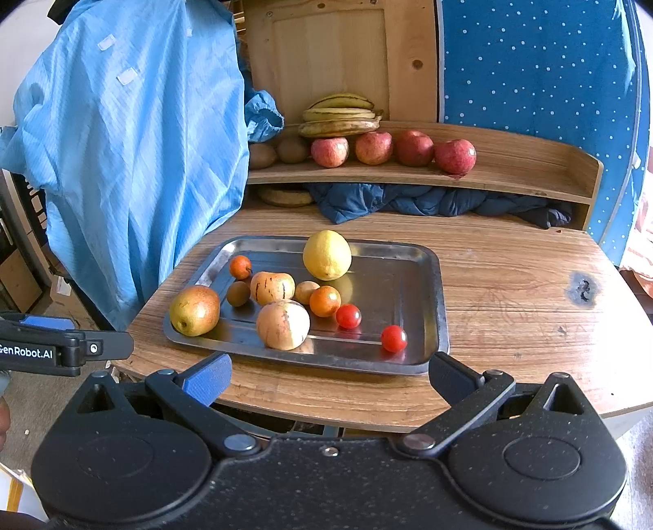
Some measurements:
- Find the depth of the point at (x=396, y=40). Answer in millimetres. Answer in JSON.
- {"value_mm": 400}
- The point at (x=296, y=51) and the point at (x=579, y=265): which is further from the camera? Answer in JSON.
- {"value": "point at (x=296, y=51)"}
- How far is the point at (x=273, y=73) from me, looking through this camera? Answer in millimetres. Answer in JSON.
- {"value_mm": 478}
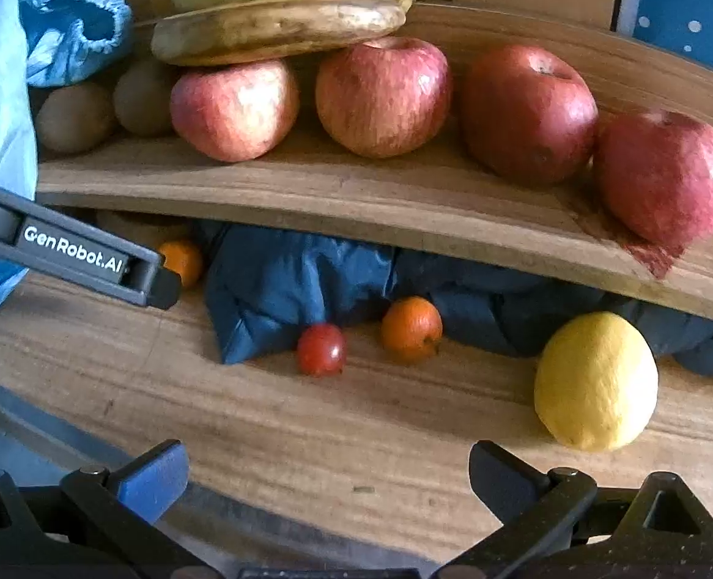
- Find the depth of the point at (x=577, y=202). Answer in millimetres. Answer in JSON.
- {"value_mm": 196}
- The point at (x=317, y=145) and the point at (x=457, y=449): which is further from the camera? Answer in JSON.
- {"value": "point at (x=317, y=145)"}
- How far is the point at (x=455, y=103) from me, looking through this camera? Answer in millimetres. Answer in JSON.
- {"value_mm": 207}
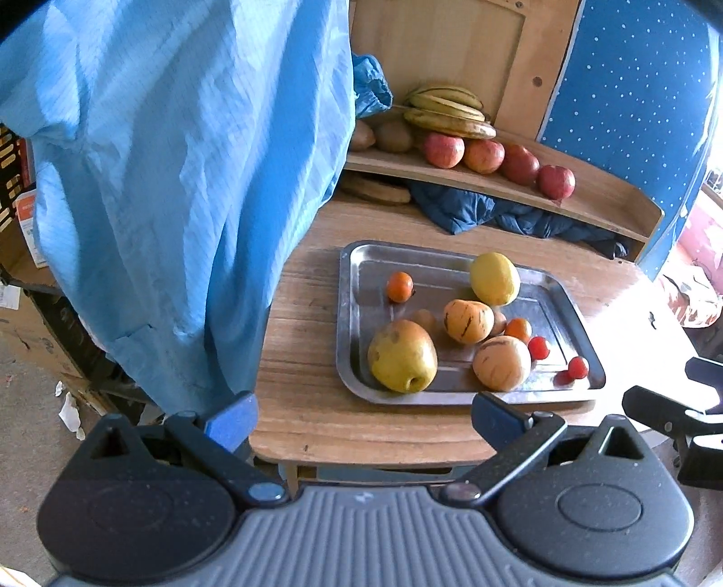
- Find the depth of the point at (x=503, y=435). Answer in millimetres. Answer in JSON.
- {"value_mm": 105}
- The point at (x=417, y=328) and the point at (x=315, y=295): which is further from the camera? Answer in JSON.
- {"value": "point at (x=315, y=295)"}
- How far is the point at (x=79, y=333) from me, looking through this camera? Answer in millimetres. Answer in JSON.
- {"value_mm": 495}
